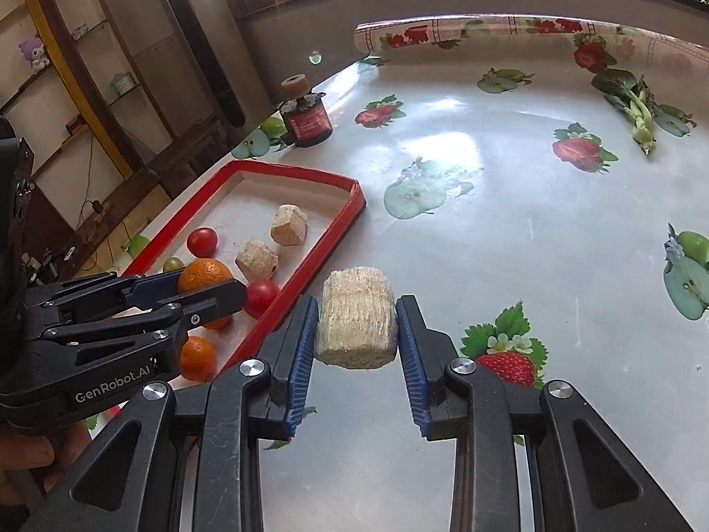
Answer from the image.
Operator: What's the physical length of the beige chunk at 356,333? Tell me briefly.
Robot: around 3.8 cm
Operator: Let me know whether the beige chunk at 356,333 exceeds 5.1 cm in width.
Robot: no
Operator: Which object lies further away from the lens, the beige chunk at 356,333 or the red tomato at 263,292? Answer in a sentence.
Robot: The red tomato is the more distant one.
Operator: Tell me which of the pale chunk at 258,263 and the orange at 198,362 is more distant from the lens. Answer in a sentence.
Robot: The more distant is the pale chunk.
